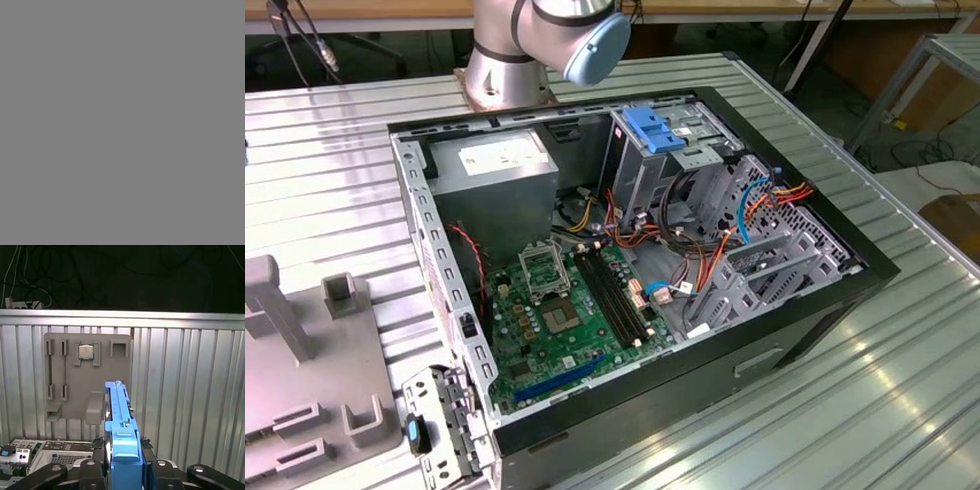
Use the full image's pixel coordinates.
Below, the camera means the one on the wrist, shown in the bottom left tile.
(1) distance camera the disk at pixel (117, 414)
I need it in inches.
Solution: 6.9 inches
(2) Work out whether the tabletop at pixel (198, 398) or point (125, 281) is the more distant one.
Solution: Point (125, 281)
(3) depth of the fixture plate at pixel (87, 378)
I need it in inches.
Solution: 19.3 inches
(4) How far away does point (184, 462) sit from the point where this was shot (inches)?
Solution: 21.9 inches
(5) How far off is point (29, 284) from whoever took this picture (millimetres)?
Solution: 1233 millimetres
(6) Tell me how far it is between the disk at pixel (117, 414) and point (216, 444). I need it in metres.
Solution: 0.481 metres
